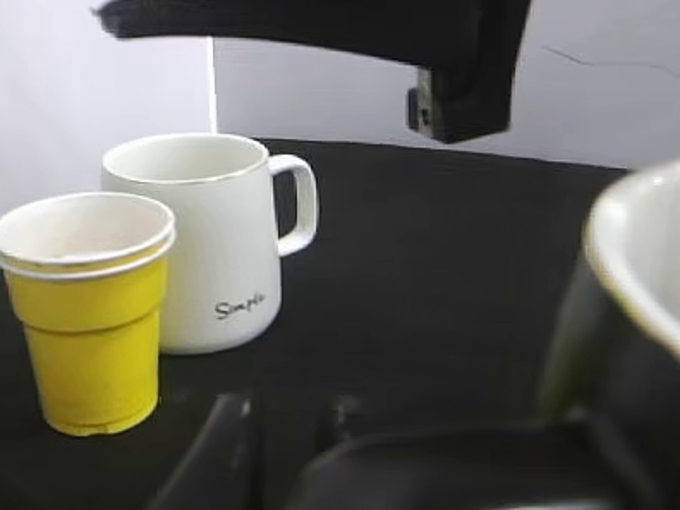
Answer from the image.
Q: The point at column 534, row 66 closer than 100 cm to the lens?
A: Yes.
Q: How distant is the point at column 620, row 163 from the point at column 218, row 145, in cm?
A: 37 cm.
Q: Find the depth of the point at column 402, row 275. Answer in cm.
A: 49 cm.
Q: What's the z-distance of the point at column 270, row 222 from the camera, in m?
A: 0.42 m.
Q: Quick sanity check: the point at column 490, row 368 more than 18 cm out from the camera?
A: Yes.
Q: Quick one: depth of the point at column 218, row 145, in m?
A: 0.45 m.
